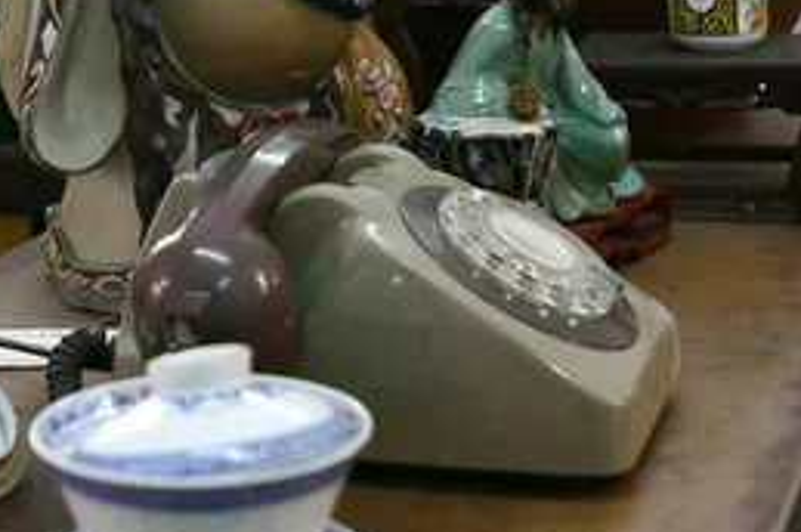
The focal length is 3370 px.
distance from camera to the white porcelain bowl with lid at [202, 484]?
102 cm.

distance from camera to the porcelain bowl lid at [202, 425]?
105 cm.

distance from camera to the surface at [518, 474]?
122 cm.

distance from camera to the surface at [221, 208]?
121 cm.

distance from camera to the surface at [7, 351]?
138 cm.

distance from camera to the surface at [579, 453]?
121 cm.

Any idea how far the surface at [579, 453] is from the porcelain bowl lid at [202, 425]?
21 cm.

